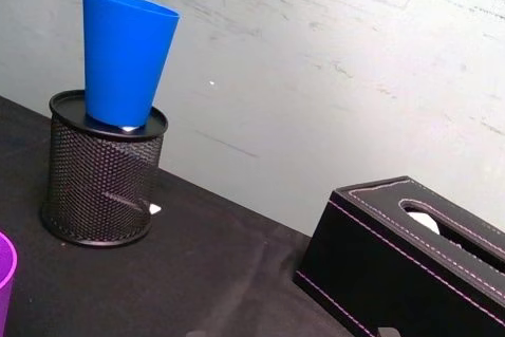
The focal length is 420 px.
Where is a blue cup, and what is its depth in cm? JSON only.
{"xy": [129, 30], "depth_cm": 25.7}
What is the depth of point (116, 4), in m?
0.248
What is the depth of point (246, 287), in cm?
33.9
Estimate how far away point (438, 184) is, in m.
0.630
